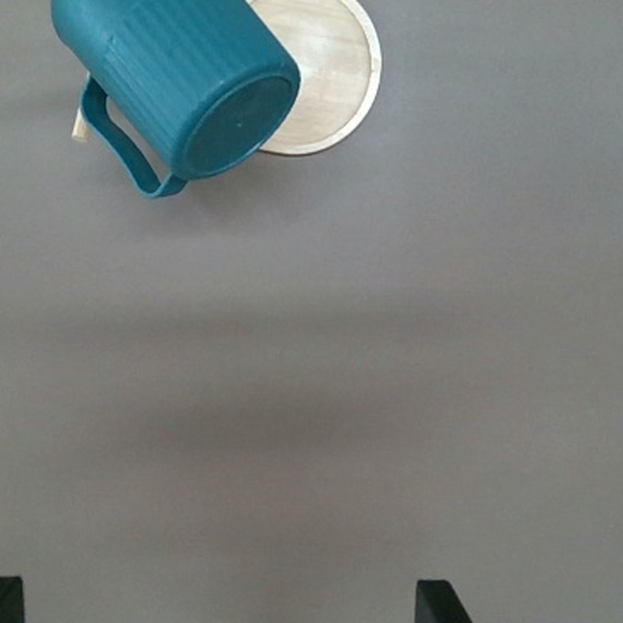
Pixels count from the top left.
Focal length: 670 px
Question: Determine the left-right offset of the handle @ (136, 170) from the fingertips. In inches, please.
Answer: left 2.4

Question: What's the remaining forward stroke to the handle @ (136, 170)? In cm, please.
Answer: 20.9

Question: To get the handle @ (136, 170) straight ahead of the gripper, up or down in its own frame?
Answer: up

